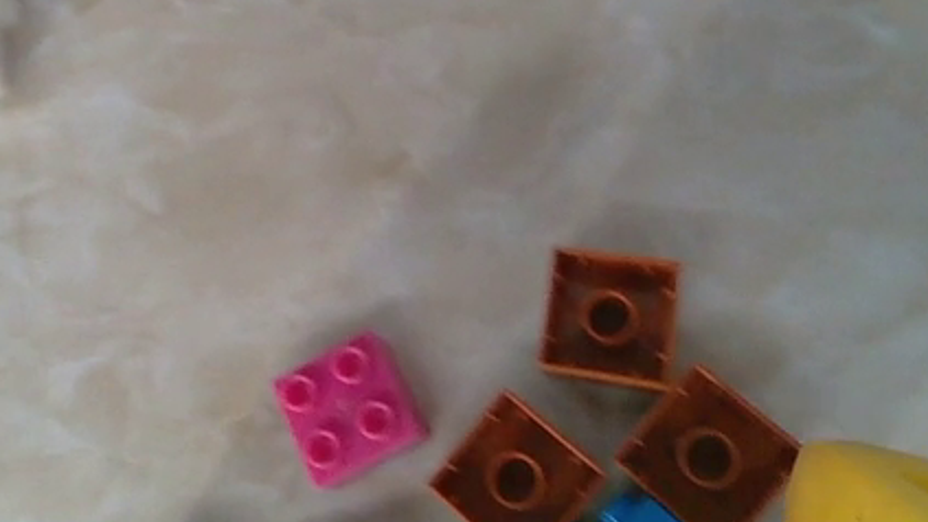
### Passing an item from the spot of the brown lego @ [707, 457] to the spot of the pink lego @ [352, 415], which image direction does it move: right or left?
left

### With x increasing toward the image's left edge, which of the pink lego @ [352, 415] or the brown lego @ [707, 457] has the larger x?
the pink lego

